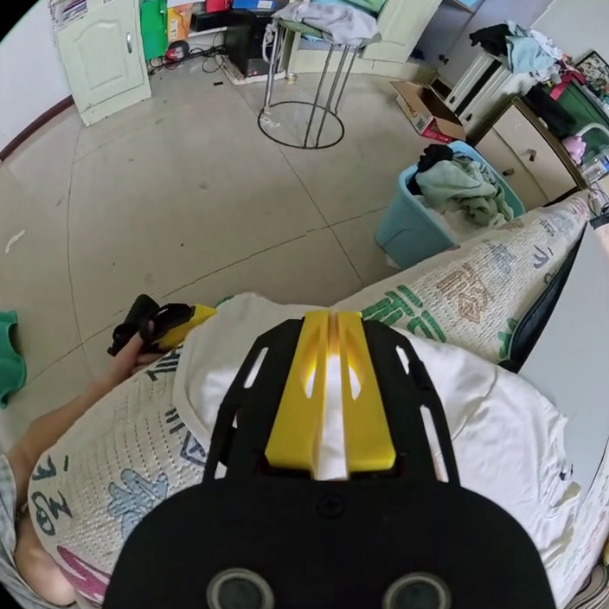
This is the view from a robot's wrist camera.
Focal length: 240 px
What's the 3D distance pixel (210, 253) to pixel (356, 339)? [centimetres] A rough figure will do. Just the number.
=> 75
What's the 3D distance pixel (224, 233) to pixel (344, 140)? [centimetres] A rough figure will do. Just the number.
=> 72
What's the 3D distance pixel (488, 186) to pixel (141, 228)? [centimetres] A rough figure will do. Just the number.
=> 112
distance camera pixel (488, 186)
[centimetres] A rough figure will do. Just the number.
=> 54
